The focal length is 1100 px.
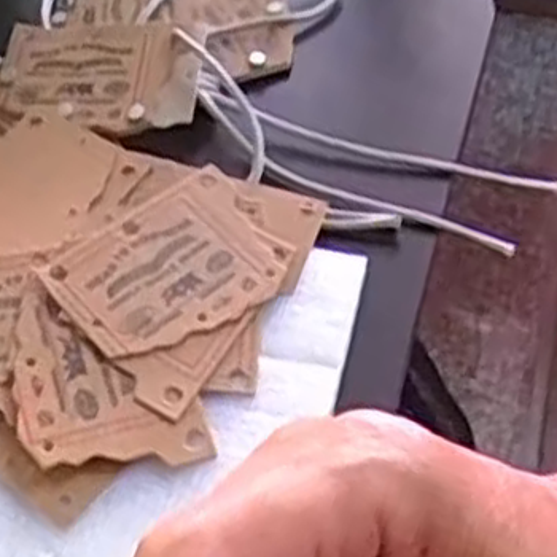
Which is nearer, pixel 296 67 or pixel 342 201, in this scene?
pixel 342 201

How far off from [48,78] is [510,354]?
36.44 inches

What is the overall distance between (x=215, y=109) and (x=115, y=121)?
0.132 feet

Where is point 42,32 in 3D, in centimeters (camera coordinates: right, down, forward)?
(-10.2, -10.6, 46.5)

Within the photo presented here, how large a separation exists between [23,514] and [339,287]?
12.8cm

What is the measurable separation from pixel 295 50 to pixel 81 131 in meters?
0.11

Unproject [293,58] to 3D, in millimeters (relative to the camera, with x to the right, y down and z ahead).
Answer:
(7, -96, 477)

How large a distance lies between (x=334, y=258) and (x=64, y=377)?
104 mm

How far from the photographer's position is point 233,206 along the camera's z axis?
39.5 cm

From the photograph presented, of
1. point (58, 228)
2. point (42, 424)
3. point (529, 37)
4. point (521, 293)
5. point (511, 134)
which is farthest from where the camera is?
point (529, 37)

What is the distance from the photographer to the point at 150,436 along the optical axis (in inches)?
13.43

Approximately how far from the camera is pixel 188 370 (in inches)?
13.97

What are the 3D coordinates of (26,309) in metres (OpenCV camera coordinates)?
(-0.083, 0.010, 0.363)

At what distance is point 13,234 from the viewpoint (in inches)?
15.20

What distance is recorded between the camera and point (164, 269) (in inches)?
14.71

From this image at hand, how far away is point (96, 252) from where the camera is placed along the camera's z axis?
374 millimetres

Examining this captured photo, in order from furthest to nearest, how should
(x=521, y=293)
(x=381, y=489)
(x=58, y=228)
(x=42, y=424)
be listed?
(x=521, y=293) > (x=58, y=228) > (x=42, y=424) > (x=381, y=489)

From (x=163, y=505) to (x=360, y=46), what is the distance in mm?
238

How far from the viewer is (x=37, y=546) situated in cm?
32.8

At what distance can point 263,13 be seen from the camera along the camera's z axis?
0.48m

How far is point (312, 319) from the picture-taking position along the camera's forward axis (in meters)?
0.37

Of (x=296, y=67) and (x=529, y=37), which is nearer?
(x=296, y=67)

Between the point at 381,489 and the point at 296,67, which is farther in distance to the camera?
the point at 296,67
